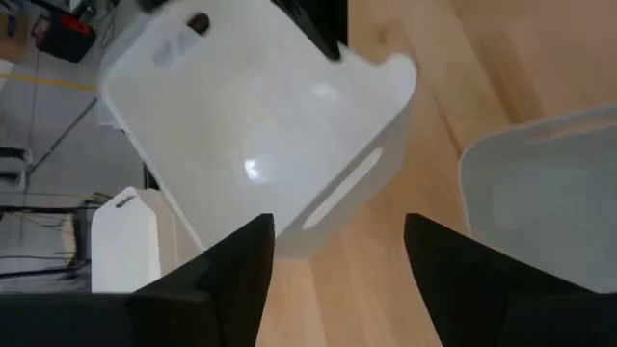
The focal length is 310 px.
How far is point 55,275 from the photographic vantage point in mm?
2378

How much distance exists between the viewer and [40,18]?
131.00 inches

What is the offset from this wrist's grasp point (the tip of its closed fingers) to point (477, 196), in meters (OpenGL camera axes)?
(0.114, 0.005, -0.122)

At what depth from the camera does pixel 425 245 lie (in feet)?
0.29

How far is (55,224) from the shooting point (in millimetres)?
2581

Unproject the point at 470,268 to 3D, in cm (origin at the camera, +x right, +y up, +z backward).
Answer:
(3.5, -2.0, -6.8)

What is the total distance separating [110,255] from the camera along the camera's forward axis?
16.63 inches

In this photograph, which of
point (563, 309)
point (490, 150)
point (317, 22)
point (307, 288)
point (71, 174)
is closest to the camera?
point (563, 309)

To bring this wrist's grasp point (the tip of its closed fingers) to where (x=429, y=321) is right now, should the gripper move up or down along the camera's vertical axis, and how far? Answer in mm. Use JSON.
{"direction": "down", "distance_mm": 107}

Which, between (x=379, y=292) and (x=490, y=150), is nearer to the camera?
(x=490, y=150)

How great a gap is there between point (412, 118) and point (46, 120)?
494.8 cm

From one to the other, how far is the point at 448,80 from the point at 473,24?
0.178 ft

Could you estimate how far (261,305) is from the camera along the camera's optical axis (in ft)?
0.30

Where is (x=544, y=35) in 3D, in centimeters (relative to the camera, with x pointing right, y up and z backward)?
(18.8, 11.4, -24.9)

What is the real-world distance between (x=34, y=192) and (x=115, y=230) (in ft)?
13.96

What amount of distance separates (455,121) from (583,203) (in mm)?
112

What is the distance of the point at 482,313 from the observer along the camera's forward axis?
0.07m

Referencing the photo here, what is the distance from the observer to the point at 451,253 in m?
0.08

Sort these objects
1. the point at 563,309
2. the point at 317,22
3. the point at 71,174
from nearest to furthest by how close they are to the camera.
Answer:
the point at 563,309
the point at 317,22
the point at 71,174

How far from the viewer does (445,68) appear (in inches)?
11.53

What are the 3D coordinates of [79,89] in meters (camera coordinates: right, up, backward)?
(-2.583, 0.976, -3.444)

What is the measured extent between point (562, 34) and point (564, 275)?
0.604ft

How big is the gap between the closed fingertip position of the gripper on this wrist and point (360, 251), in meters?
0.22

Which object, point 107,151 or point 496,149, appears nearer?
point 496,149

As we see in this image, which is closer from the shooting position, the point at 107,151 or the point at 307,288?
the point at 307,288

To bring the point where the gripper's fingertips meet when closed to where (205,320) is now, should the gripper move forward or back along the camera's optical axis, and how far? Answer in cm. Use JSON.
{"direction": "back", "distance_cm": 5.4}

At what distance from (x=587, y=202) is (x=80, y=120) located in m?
4.11
